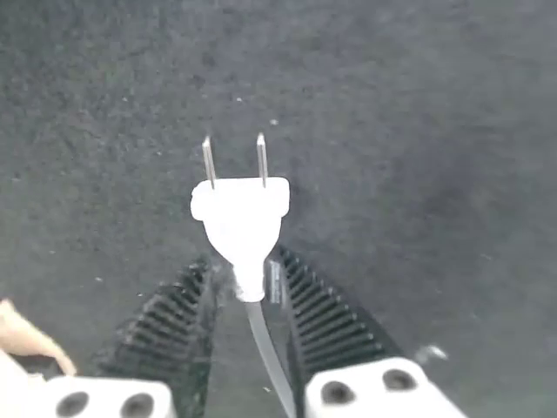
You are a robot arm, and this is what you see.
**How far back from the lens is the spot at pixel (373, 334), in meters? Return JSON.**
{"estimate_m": 0.090}

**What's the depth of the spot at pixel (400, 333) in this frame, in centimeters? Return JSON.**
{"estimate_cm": 17.1}

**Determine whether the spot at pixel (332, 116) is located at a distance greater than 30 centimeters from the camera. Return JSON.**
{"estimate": false}

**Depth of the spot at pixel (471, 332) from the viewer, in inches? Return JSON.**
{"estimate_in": 6.8}

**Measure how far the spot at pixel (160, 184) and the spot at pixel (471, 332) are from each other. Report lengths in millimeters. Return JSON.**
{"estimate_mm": 144}

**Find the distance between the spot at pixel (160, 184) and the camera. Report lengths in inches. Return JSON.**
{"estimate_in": 5.4}

